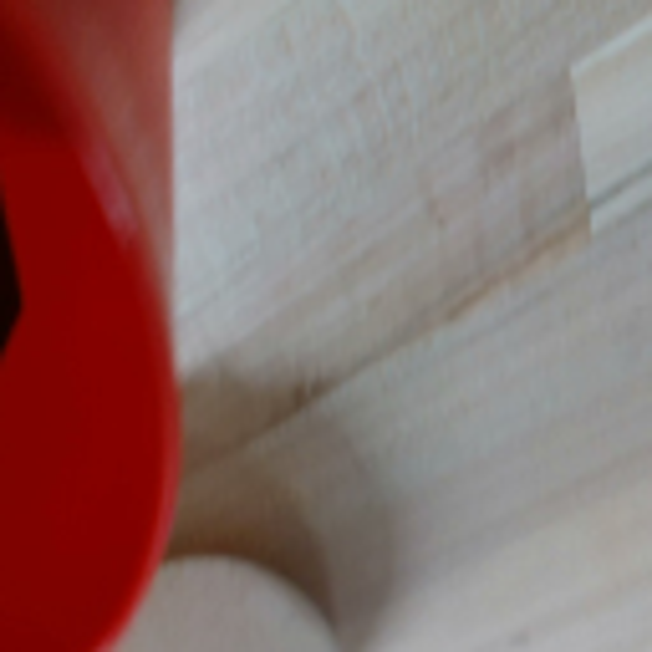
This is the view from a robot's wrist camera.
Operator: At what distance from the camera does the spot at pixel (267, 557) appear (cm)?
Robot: 19.1 cm
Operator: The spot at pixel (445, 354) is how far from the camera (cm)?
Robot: 16.4 cm
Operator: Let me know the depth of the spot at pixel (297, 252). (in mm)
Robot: 148 mm
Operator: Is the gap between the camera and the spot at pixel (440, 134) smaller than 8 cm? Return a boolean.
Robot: false
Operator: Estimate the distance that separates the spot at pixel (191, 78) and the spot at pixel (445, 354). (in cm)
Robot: 8.1 cm
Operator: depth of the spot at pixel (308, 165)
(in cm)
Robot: 14.0 cm
